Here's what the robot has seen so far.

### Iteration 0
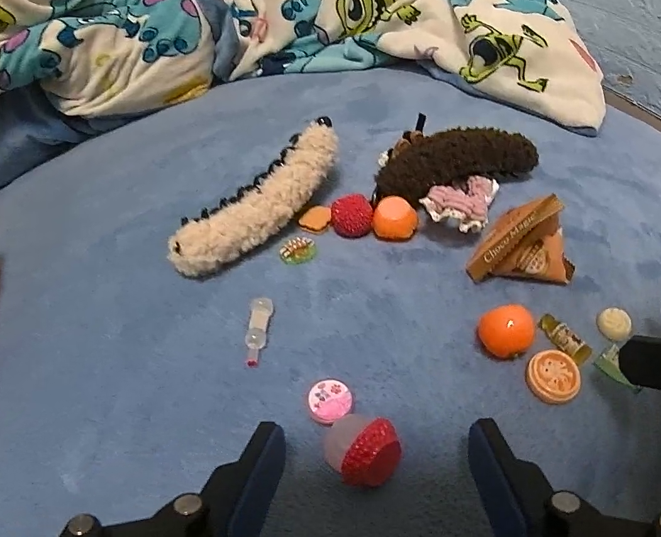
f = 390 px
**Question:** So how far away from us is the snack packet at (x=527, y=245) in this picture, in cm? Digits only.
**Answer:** 18

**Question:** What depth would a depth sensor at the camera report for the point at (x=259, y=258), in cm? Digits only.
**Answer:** 22

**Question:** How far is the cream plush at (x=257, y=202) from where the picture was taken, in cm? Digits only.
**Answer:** 21


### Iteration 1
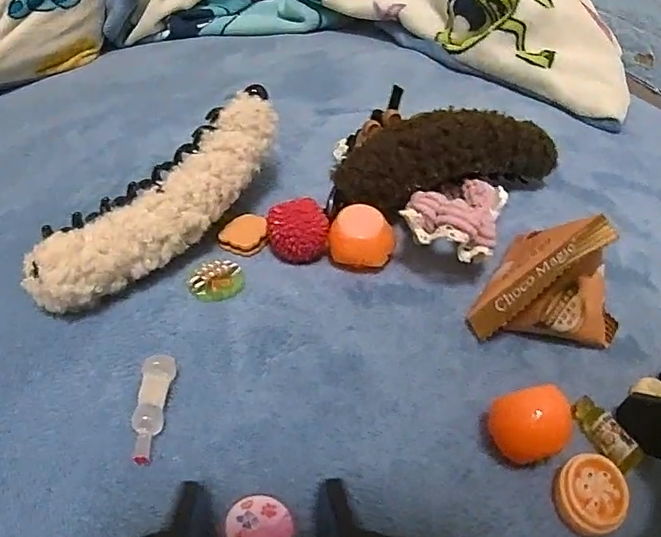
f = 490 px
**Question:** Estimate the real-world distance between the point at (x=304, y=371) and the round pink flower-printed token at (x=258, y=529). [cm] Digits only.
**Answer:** 5

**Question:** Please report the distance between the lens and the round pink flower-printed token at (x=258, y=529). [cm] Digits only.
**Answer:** 10


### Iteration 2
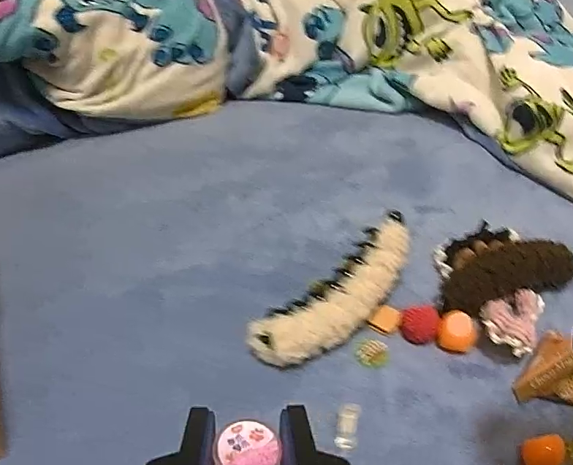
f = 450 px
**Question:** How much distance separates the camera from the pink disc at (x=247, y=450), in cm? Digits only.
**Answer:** 11

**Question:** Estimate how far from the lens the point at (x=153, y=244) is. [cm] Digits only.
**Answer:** 35

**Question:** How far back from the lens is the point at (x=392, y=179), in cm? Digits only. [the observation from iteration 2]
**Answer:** 43


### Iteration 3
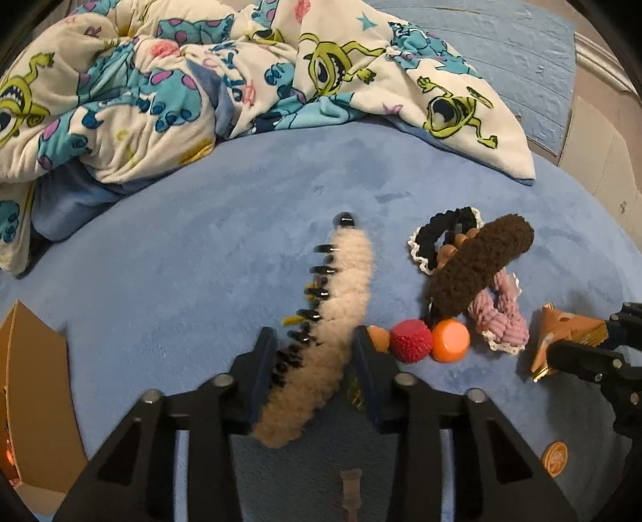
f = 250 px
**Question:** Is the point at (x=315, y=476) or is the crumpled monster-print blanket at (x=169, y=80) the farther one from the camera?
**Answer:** crumpled monster-print blanket at (x=169, y=80)


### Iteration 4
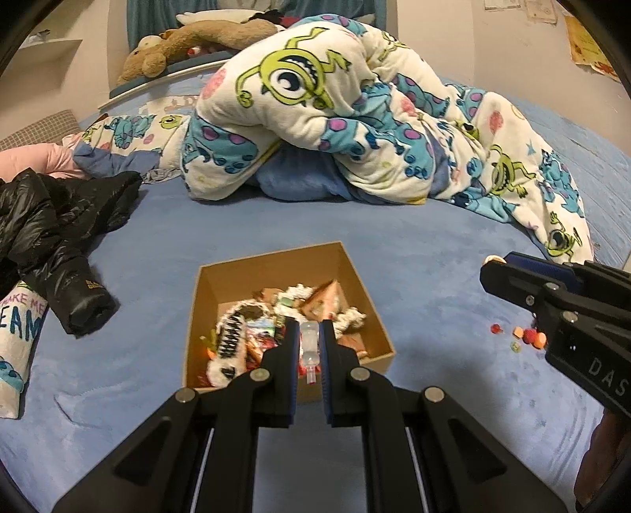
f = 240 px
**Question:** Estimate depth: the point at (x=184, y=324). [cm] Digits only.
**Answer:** 33

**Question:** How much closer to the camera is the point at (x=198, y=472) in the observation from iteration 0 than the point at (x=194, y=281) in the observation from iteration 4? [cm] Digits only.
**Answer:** 27

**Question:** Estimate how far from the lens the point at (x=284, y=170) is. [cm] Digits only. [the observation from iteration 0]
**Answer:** 22

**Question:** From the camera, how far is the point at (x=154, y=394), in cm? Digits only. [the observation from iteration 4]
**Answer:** 23

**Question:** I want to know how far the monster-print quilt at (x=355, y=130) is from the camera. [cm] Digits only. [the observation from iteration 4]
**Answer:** 44

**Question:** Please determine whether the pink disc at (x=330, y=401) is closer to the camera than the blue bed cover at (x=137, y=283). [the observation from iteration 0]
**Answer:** Yes

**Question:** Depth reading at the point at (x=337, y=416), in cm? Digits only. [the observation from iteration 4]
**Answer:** 7

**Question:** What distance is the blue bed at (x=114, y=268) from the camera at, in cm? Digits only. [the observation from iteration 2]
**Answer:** 32

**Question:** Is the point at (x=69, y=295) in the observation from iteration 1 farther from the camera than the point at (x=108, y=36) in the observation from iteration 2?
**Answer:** No

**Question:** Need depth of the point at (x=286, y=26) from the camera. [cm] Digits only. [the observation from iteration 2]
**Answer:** 59

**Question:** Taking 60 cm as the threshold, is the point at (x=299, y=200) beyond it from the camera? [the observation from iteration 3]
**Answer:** No

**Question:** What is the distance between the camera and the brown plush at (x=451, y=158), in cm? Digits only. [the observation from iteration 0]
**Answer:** 22

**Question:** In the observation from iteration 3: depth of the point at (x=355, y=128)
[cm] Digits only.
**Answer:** 35

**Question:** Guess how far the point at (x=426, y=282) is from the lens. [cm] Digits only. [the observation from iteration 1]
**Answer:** 18

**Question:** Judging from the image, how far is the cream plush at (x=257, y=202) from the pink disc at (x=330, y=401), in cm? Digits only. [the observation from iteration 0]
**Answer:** 12

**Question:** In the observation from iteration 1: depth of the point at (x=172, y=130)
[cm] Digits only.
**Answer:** 28

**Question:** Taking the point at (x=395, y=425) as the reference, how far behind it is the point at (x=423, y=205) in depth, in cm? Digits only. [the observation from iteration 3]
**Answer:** 15

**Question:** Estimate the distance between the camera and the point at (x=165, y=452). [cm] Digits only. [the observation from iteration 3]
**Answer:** 5

